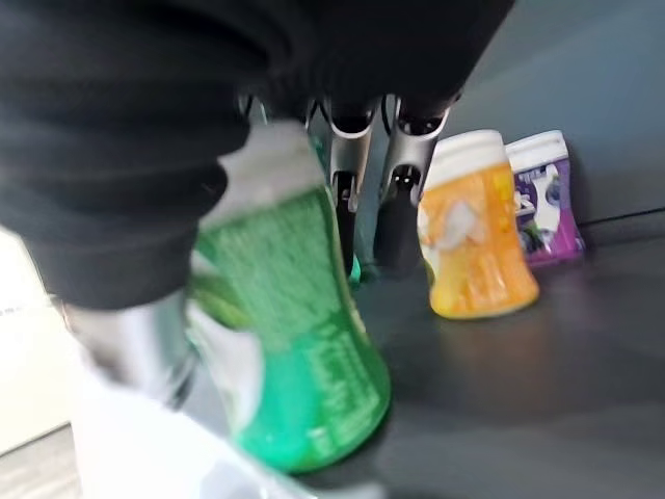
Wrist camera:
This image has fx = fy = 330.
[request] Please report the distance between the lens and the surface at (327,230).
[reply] Estimated at 9.9 cm.
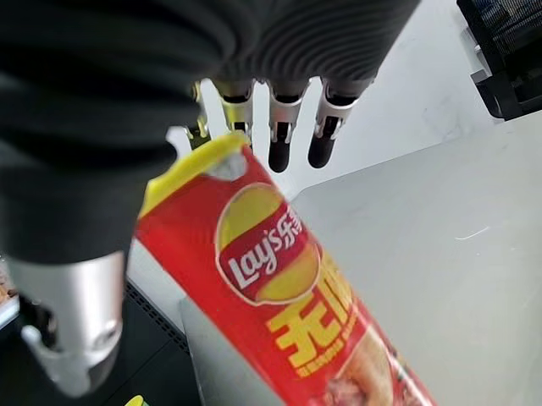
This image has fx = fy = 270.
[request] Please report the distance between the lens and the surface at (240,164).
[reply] Estimated at 9.7 cm.
